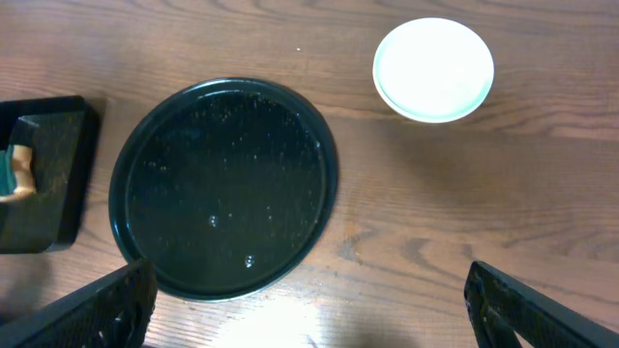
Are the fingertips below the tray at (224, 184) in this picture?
Yes
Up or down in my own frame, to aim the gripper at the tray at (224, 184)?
Down
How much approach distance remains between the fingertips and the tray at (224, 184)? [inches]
Around 14.8 in
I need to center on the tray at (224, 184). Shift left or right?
Left
